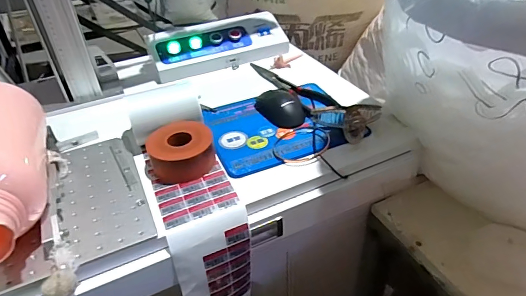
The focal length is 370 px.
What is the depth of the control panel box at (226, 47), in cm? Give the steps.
Opposite edges: (152, 59), (282, 28)
Physical size: about 32.2 cm
Apparent size = sqrt((282 - 152)^2 + (59 - 28)^2) = 134 px
Distance from the camera = focal length * physical size / apparent size = 370 * 32.2 / 134 = 88.9 cm
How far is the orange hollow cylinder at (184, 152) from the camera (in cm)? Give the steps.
Opposite edges: (146, 152), (215, 152)
Physical size: about 10.7 cm
Apparent size = 215 - 146 = 69 px
Distance from the camera = focal length * physical size / apparent size = 370 * 10.7 / 69 = 57.4 cm
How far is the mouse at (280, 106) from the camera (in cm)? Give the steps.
Opposite edges: (254, 107), (303, 108)
Physical size: about 9.2 cm
Apparent size = sqrt((303 - 254)^2 + (108 - 107)^2) = 49 px
Distance from the camera = focal length * physical size / apparent size = 370 * 9.2 / 49 = 69.5 cm
